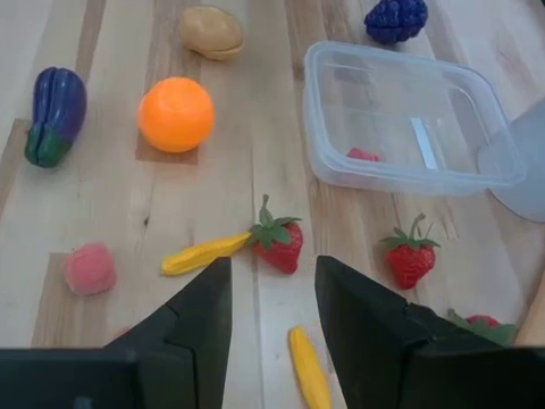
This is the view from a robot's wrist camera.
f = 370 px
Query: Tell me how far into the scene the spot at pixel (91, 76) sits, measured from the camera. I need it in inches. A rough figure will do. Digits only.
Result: 11
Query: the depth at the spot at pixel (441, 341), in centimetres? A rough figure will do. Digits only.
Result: 6
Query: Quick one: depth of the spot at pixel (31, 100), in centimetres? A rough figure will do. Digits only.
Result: 26
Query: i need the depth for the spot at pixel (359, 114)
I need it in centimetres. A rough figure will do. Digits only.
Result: 35
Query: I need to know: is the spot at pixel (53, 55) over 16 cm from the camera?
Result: yes
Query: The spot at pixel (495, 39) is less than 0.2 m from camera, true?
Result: no
